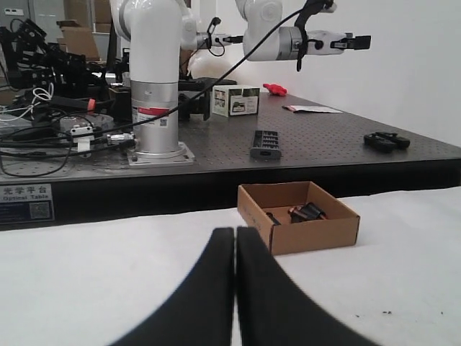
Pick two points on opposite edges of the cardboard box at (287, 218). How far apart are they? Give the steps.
True size ~ 18.2 cm
Edge pixels: (244, 220), (358, 215)
Apparent size = sqrt((358 - 244)**2 + (220 - 215)**2) = 114 px
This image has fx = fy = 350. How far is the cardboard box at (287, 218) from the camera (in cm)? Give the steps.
Distance = focal length * true size / apparent size = 350 * 18.2 / 114 = 55.9 cm
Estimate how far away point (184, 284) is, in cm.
8.3
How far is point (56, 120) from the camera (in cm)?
75.3
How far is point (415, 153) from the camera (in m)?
0.896
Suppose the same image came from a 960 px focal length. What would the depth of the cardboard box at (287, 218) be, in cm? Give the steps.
Distance = focal length * true size / apparent size = 960 * 18.2 / 114 = 153.3 cm
